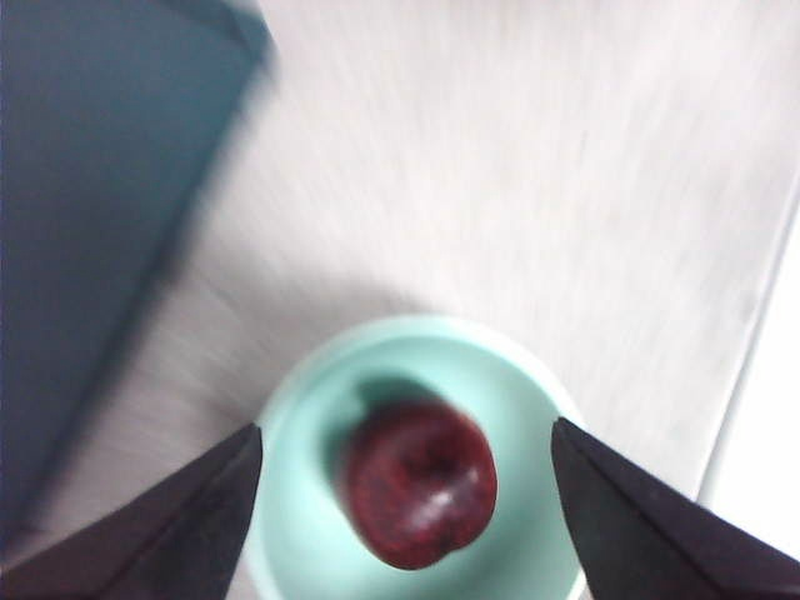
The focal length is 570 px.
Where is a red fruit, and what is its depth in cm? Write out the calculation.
Pixel: (418, 478)
Edges: (349, 514), (486, 445)
Size in pixels = √((486 - 349)² + (514 - 445)²) = 153 px
Real size ≈ 5.5 cm
Distance from the camera = focal length · real size / size in pixels = 570 · 5.5 / 153 = 20.5 cm
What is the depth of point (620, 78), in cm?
28.2
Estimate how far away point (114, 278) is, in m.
0.244
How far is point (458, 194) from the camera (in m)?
0.267
